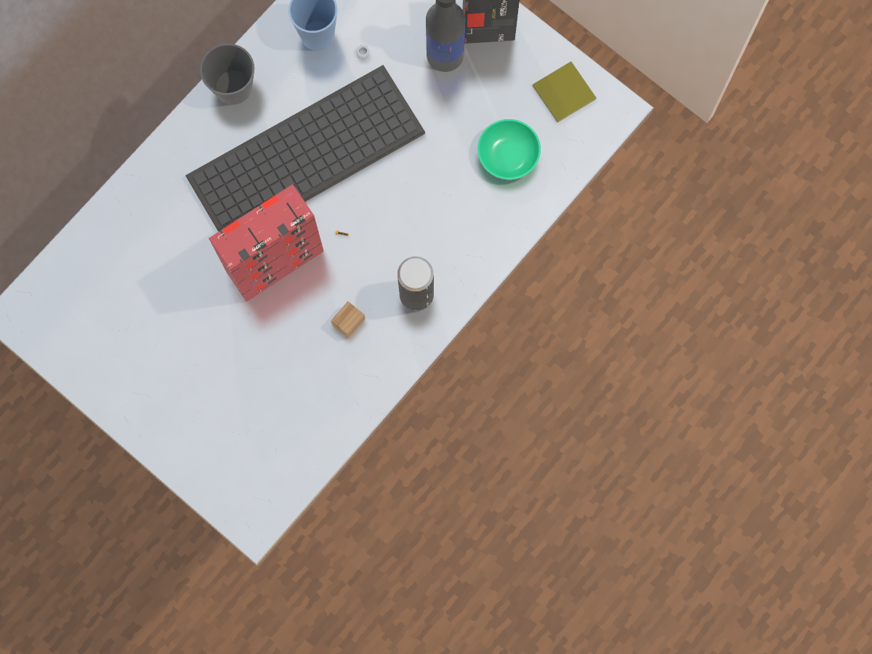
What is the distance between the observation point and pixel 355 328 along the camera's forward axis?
245.1 cm

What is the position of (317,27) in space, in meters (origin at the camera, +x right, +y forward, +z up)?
(-0.189, 2.566, 0.478)

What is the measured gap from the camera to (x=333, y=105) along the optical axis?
8.293 feet

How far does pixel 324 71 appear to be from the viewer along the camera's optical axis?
2.555 m

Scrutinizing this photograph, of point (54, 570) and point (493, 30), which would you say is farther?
point (54, 570)

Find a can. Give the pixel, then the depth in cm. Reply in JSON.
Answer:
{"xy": [416, 283], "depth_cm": 234.1}

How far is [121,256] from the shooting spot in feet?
8.170

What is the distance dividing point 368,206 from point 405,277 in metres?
0.208

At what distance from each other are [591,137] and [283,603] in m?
1.134

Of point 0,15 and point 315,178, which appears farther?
point 315,178

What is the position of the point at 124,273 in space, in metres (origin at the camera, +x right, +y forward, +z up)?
(-0.482, 2.484, 0.083)

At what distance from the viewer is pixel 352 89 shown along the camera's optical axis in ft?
8.301

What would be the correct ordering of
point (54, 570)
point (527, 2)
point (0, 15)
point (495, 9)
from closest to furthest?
point (0, 15)
point (495, 9)
point (54, 570)
point (527, 2)

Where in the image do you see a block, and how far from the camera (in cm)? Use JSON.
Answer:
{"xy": [348, 320], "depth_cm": 243.2}

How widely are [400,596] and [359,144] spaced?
989mm

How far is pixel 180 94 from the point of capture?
9.955ft

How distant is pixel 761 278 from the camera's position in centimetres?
322.0

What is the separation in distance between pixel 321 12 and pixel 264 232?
44.7 cm

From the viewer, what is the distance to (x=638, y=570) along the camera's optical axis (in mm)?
3096
